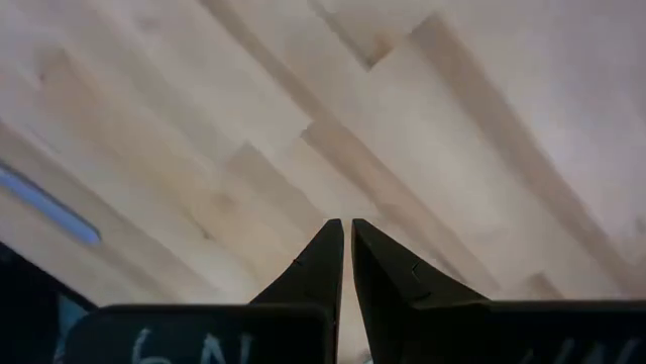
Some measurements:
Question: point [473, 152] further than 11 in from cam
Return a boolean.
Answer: False

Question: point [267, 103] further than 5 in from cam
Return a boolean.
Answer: True

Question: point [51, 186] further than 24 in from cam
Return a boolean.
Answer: False

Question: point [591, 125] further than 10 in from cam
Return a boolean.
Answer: False

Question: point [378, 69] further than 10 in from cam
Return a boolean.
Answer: False

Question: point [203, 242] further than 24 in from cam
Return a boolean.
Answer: False

